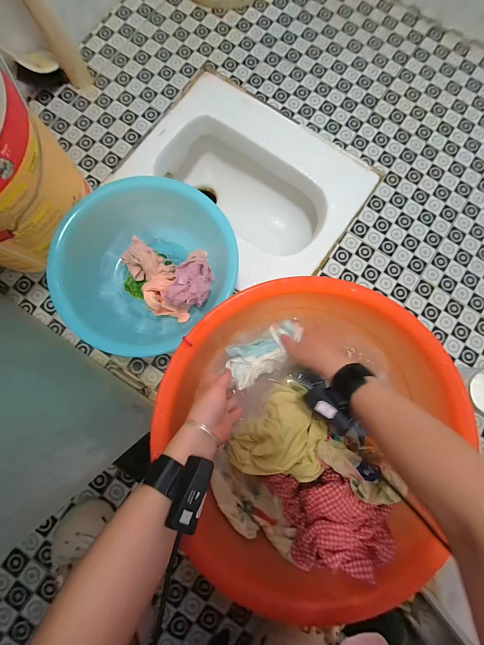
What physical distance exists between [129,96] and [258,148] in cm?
33.6

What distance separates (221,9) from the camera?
2.067 feet

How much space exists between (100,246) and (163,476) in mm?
437

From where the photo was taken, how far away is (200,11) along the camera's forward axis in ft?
2.071

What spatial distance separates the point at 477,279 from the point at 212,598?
0.808 metres

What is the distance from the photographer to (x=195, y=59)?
0.615 m

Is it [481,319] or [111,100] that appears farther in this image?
[111,100]

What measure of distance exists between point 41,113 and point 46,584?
33.90 inches

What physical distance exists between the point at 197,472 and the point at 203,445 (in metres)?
0.053

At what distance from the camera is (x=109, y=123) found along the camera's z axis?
1.949ft

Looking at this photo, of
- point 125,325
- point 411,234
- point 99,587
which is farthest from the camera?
point 411,234

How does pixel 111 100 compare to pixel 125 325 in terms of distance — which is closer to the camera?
pixel 125 325

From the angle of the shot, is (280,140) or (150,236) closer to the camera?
(150,236)

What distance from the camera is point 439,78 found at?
59.6 cm

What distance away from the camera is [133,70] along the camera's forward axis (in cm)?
61.5

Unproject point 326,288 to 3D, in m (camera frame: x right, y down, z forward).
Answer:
(0.134, -0.054, 0.397)

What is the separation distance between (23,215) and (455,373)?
70.4cm

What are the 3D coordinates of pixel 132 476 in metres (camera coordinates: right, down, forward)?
(-0.205, 0.288, 0.465)

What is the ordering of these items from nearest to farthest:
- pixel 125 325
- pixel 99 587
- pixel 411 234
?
pixel 99 587, pixel 125 325, pixel 411 234

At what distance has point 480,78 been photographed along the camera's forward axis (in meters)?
0.594

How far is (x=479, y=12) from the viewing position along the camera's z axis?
1.833 feet

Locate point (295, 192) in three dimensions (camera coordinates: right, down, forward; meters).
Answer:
(0.135, -0.327, 0.628)

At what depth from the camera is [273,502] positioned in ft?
1.444
